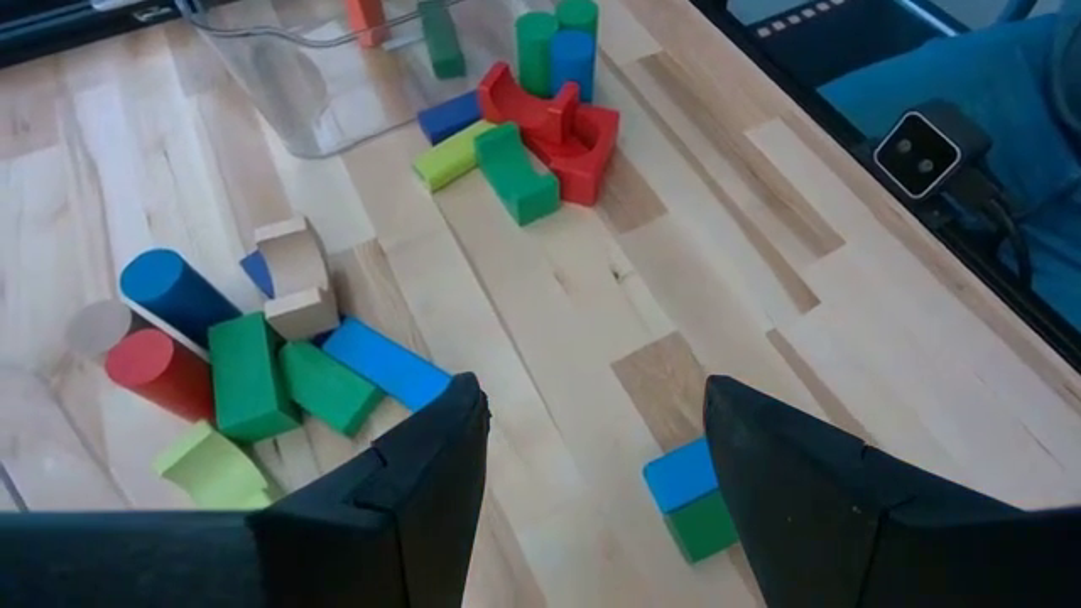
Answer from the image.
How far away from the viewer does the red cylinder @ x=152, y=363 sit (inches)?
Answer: 10
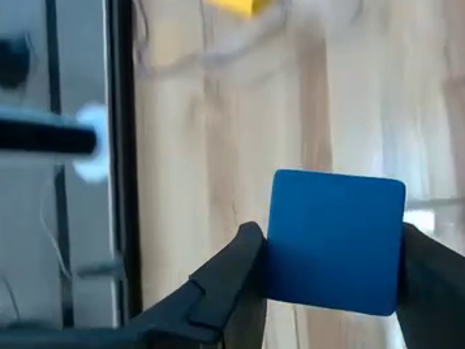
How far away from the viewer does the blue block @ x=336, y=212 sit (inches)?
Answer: 4
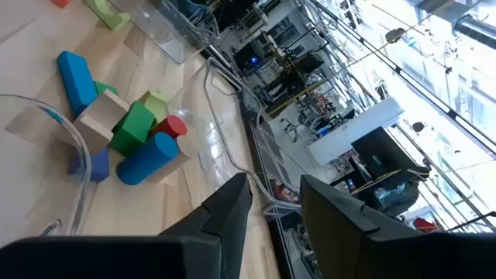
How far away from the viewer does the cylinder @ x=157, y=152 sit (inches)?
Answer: 10
